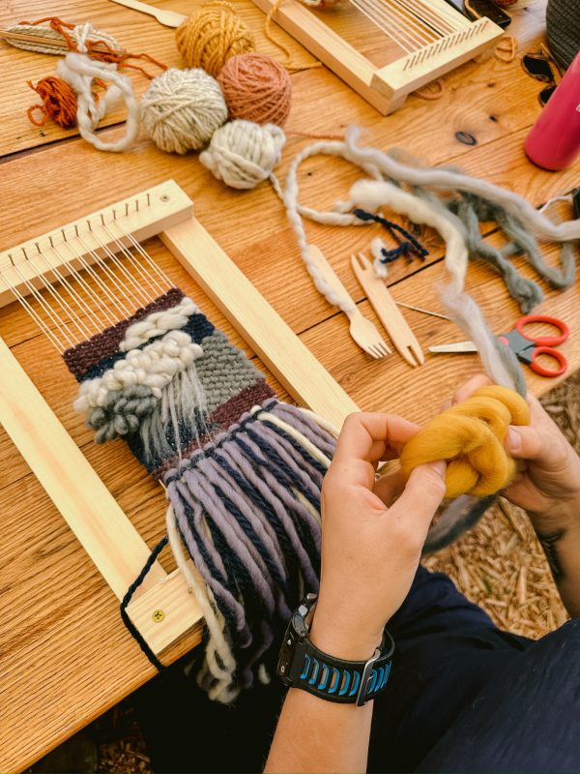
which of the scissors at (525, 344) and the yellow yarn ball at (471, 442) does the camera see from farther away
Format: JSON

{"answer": "scissors"}

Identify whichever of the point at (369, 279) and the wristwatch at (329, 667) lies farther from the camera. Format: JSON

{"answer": "point at (369, 279)"}

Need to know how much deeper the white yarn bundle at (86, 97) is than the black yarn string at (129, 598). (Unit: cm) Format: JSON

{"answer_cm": 23.3}

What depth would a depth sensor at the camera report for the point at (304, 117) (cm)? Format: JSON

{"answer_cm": 88.4}

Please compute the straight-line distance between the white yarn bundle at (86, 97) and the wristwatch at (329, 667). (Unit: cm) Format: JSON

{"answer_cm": 61.0}

